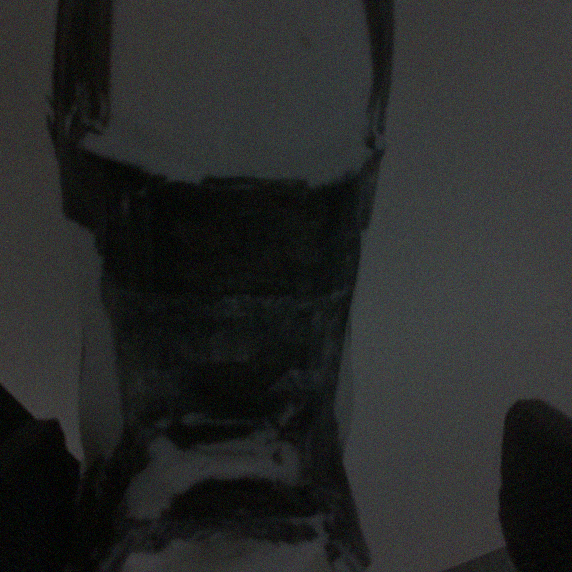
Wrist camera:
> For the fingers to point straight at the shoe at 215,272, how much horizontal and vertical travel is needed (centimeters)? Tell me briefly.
Approximately 1.1cm to the left and 4.2cm up.
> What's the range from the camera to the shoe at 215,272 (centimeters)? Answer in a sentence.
I'd estimate 8.9cm.
